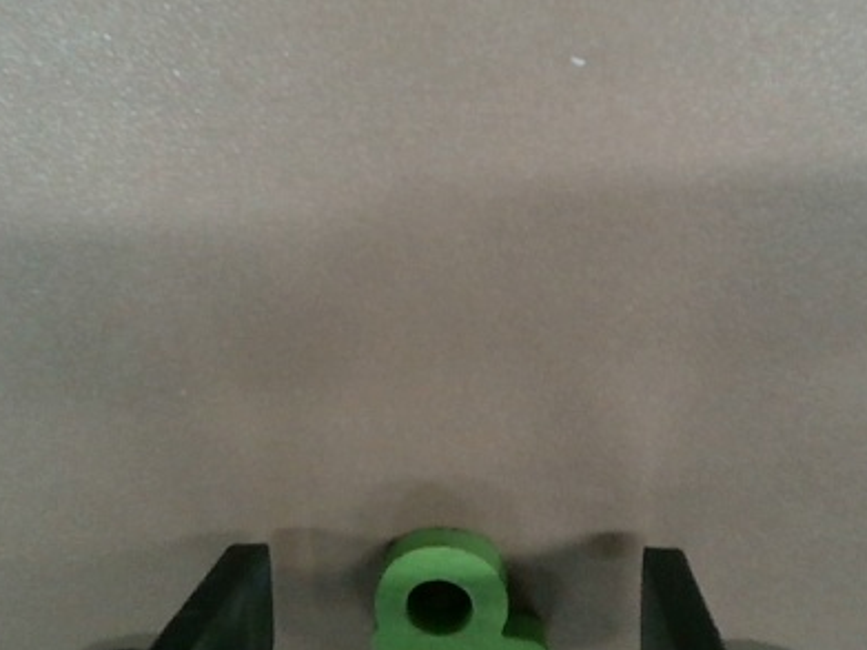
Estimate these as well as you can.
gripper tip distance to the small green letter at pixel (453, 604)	0.007 metres
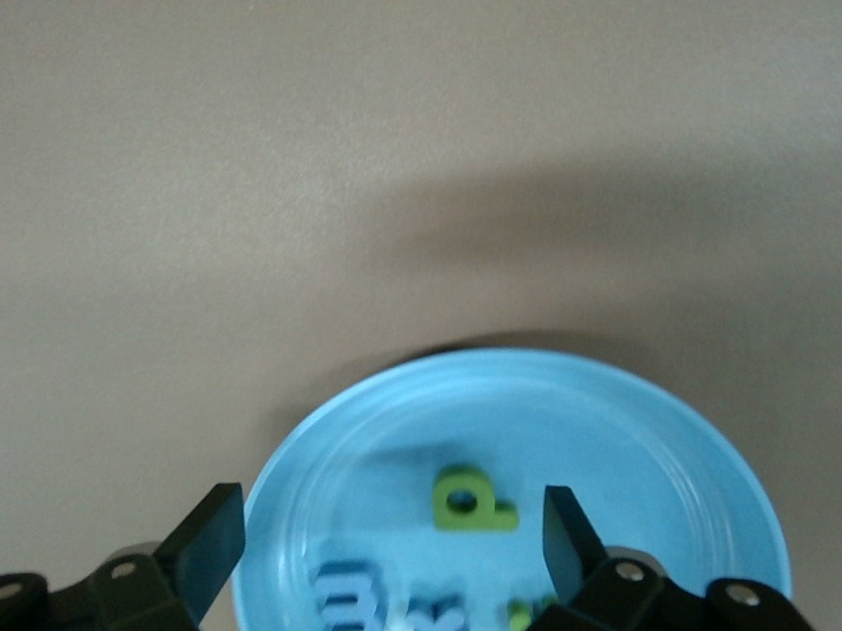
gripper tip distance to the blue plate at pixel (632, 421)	0.090 metres
